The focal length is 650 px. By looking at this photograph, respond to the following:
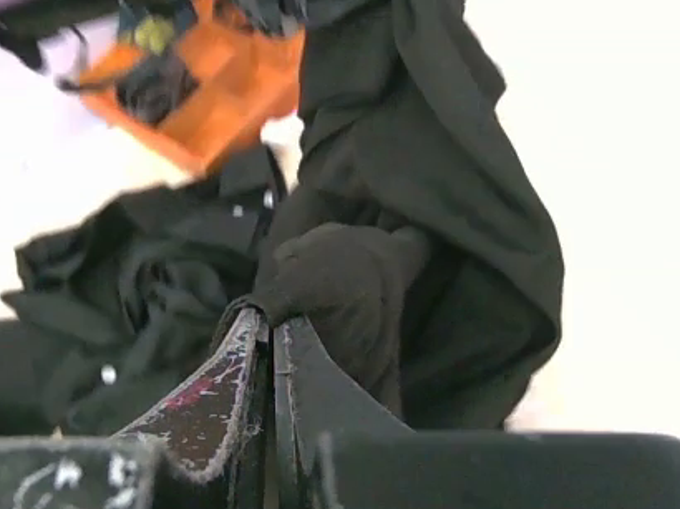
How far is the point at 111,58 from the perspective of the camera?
806 mm

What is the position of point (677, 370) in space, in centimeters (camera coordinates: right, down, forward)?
(26.8, 9.2, 54.0)

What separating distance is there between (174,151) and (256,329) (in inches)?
24.78

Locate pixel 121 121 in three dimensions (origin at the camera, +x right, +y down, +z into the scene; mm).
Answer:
(-265, -161, 765)

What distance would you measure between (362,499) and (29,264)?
0.668m

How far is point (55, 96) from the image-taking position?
78.8cm

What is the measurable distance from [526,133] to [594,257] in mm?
156

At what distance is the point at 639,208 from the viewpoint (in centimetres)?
61.6

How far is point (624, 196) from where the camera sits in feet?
2.048

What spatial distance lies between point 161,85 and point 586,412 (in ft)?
1.821

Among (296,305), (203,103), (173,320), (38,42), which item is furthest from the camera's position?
(203,103)

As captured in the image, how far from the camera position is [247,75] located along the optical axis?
785 mm

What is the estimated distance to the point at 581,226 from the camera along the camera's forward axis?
0.618 m

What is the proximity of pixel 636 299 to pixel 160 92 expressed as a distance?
54.0 centimetres

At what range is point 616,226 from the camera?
61.1 cm

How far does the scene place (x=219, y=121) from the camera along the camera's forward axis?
2.467ft

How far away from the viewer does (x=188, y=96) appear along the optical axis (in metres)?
0.740

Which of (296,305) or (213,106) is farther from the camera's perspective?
(213,106)

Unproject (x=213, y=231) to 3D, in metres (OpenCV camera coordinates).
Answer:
(-0.117, -0.022, 0.593)

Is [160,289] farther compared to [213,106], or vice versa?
[213,106]

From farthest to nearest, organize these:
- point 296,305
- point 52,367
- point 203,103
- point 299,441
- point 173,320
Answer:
point 203,103 > point 52,367 > point 173,320 > point 296,305 > point 299,441

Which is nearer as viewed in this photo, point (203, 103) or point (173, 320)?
point (173, 320)
